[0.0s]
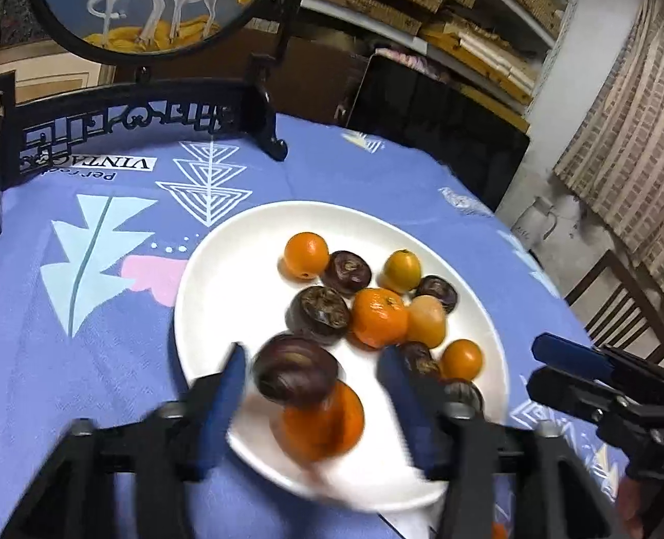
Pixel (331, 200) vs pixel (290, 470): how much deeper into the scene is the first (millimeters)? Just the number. 259
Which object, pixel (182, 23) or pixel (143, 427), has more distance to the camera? pixel (182, 23)
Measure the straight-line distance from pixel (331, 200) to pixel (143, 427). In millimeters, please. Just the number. 354
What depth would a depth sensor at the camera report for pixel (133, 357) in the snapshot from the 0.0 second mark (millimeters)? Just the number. 163
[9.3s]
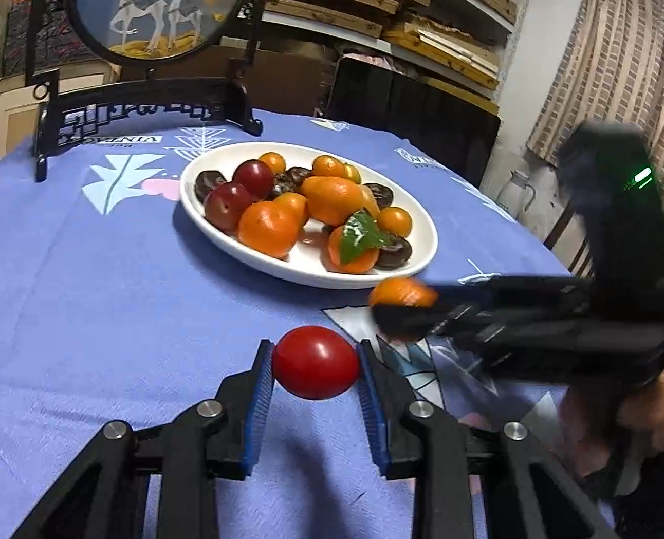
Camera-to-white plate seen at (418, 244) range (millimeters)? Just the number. 305
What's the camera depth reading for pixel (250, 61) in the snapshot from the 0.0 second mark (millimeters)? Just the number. 354
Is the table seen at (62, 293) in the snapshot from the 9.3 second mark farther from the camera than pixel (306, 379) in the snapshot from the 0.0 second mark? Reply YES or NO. YES
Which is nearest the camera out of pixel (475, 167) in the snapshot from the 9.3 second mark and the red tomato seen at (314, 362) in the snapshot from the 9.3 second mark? red tomato seen at (314, 362) in the snapshot from the 9.3 second mark
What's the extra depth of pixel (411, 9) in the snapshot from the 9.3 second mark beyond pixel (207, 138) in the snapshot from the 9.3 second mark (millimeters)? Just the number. 757
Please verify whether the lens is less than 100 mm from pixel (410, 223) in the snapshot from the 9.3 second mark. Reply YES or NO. NO
